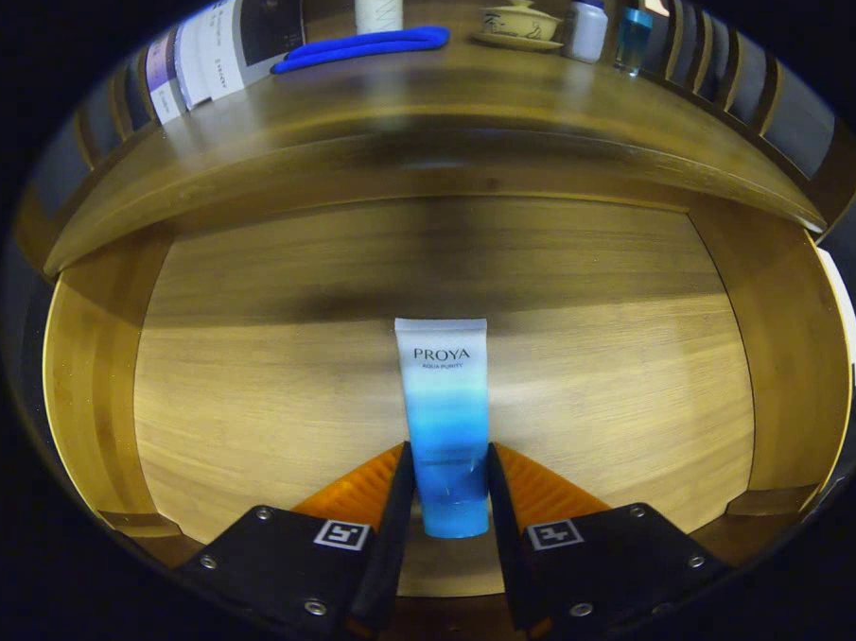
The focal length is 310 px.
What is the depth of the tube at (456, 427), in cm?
13.6
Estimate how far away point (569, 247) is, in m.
0.18
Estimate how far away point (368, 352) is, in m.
0.16
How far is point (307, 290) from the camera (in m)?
0.17
